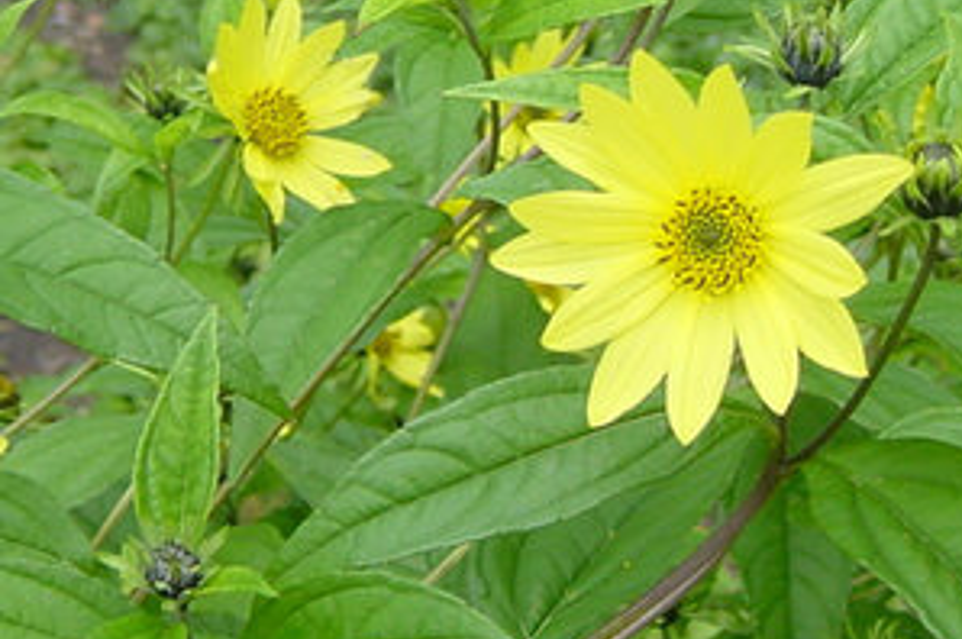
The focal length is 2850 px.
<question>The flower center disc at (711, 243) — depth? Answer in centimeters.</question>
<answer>Approximately 46.0 centimeters.</answer>
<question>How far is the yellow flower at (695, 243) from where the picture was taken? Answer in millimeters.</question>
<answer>Maybe 460 millimeters.</answer>
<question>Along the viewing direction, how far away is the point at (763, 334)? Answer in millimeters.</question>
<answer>456 millimeters.</answer>
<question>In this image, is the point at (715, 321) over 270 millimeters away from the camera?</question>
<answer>Yes.</answer>
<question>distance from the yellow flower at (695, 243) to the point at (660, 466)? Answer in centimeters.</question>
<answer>Close to 3.7 centimeters.</answer>
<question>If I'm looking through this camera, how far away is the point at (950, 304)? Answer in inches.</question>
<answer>That's 19.0 inches.</answer>
